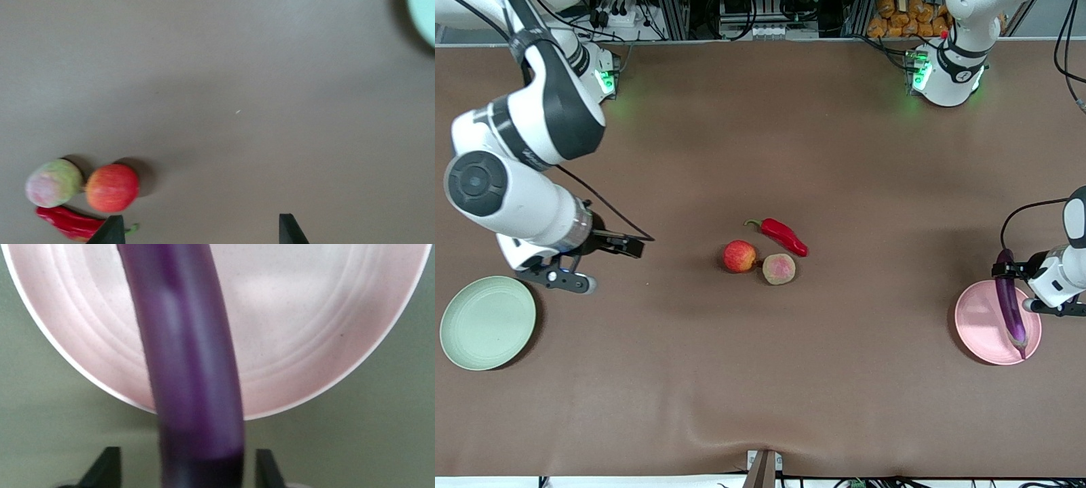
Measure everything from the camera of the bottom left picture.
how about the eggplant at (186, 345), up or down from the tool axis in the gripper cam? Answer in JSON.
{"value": "up"}

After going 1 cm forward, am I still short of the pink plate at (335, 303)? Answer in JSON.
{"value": true}

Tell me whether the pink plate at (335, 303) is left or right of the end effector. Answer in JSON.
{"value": "right"}

